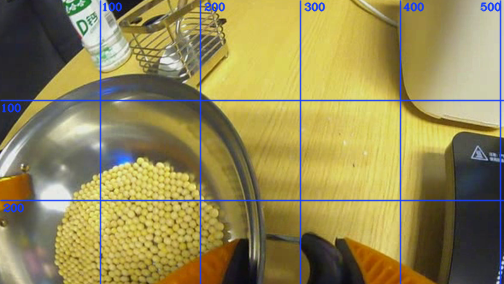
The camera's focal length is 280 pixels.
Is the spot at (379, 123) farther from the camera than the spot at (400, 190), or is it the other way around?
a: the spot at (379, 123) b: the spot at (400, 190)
a
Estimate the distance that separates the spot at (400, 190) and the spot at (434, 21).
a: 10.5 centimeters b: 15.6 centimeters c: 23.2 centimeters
b
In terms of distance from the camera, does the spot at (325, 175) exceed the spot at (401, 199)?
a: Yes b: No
a
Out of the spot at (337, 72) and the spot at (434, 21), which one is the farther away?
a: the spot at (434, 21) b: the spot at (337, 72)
b
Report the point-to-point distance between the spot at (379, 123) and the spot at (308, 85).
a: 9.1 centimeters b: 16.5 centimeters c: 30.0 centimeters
a
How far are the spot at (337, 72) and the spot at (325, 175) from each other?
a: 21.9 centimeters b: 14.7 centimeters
b
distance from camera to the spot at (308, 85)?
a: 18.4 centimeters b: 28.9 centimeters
b
